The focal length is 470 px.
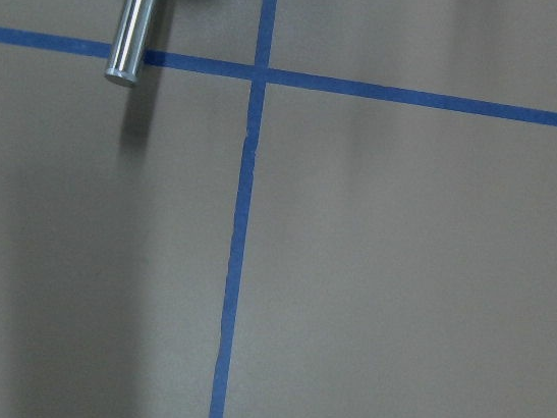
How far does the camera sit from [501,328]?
1.175ft

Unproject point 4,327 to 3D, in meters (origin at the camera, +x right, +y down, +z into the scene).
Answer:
(-0.185, 0.080, 0.315)

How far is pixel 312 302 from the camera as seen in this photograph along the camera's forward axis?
339 millimetres

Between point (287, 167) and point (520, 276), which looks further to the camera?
point (520, 276)

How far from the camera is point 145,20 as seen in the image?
26.5cm

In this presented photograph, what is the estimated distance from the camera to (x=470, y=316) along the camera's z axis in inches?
13.95

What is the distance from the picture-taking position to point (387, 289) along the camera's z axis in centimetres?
34.5

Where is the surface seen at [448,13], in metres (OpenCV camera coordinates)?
(0.121, -0.139, 0.337)

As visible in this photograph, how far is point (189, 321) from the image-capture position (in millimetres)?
330

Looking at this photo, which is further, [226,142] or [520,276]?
[520,276]

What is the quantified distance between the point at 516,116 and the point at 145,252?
0.285 meters

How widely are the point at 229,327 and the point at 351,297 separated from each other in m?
0.091

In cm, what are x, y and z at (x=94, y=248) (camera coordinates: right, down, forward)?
(-12.5, 2.7, 31.9)

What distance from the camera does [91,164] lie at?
0.315 meters

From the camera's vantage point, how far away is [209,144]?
0.323m

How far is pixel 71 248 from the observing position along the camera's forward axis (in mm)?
317

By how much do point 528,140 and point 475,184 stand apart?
0.172 ft

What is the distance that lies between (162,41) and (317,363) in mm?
250

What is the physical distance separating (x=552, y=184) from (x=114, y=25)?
0.333 m

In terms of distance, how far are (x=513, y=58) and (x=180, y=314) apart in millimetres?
302

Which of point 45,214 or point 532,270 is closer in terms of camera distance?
point 45,214
